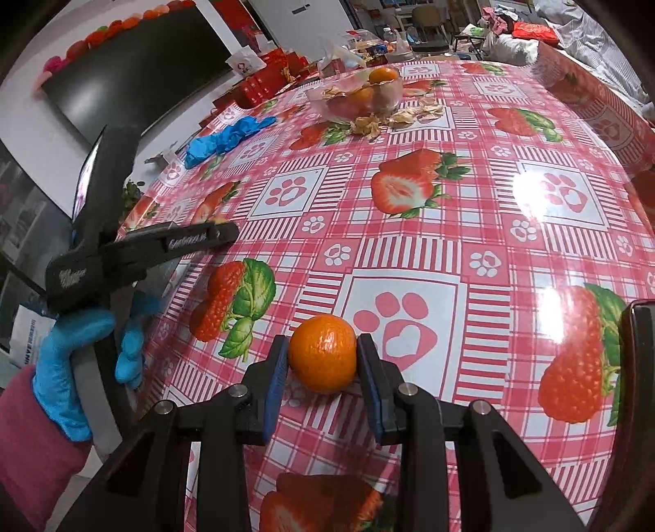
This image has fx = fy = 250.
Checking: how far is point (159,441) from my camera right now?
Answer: 48 mm
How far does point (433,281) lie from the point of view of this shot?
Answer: 131 mm
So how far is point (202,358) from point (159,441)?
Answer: 133 mm
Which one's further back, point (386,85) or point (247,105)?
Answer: Point (247,105)
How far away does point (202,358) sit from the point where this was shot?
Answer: 172 mm
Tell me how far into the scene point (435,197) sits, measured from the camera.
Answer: 160 mm
